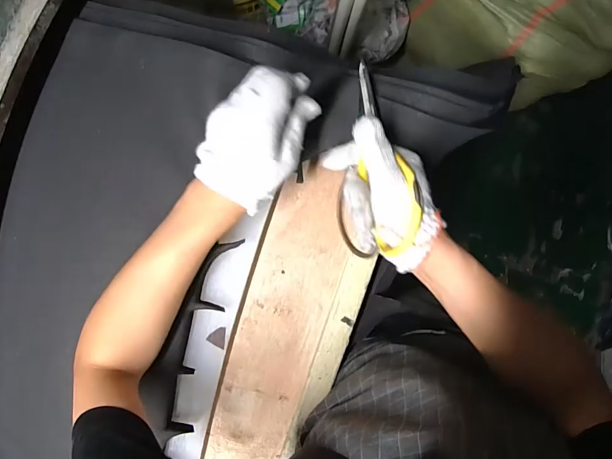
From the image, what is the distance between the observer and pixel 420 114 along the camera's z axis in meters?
0.369

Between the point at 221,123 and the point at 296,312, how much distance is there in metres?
0.224

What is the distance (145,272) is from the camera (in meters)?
0.331

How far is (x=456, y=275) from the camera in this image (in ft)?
1.040

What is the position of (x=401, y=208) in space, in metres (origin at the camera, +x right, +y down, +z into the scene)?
(0.078, -0.017, 0.317)

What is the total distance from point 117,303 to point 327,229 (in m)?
0.236

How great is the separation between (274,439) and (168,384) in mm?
146

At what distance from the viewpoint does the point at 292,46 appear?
0.387 meters

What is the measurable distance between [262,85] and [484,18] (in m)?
0.722

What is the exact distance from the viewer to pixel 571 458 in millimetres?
201

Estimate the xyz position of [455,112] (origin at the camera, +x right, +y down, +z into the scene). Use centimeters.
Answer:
(15.5, -12.3, 38.1)

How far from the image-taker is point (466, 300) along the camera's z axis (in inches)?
12.56

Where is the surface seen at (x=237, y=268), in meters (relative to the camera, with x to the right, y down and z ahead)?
(-0.073, 0.042, 0.413)

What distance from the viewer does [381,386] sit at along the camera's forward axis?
0.336 m

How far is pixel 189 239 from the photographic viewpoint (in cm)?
33.9

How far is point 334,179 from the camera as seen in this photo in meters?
0.439
